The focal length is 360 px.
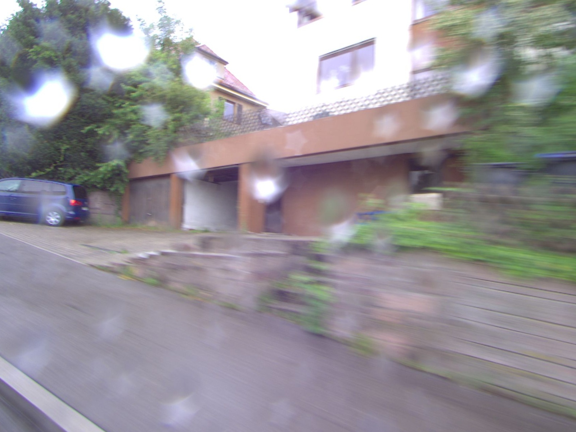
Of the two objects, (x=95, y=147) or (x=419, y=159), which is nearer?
(x=419, y=159)

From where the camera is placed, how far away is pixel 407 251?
3653 millimetres

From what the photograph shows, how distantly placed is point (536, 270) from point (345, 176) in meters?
8.47

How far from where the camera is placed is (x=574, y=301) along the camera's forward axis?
2.93m

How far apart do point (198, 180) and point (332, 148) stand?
6991mm

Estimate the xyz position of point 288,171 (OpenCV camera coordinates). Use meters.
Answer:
(0.02, -1.52, 12.75)

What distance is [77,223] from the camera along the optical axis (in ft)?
48.2

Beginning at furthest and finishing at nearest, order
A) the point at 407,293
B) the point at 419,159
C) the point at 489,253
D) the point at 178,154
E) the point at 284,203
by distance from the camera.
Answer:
1. the point at 178,154
2. the point at 284,203
3. the point at 419,159
4. the point at 407,293
5. the point at 489,253

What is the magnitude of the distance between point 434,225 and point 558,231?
1213mm

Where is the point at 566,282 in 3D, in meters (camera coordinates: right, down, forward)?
(2.36, 0.55, 2.98)

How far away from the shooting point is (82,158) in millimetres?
14980

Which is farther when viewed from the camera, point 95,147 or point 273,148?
point 95,147

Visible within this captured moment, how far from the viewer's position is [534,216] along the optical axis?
3.28 metres

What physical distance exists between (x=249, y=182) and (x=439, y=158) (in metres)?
5.68

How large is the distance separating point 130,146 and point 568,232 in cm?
1560

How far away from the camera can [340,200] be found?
11.4 meters

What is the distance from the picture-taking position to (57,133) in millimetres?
15129

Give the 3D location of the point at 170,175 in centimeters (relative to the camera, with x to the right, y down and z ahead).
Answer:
(-475, -157, 1444)

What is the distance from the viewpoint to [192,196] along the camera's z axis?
565 inches

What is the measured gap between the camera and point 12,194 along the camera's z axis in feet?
42.2

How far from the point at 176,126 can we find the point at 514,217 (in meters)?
13.1

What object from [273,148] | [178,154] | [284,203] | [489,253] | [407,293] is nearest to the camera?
[489,253]

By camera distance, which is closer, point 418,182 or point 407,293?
point 407,293
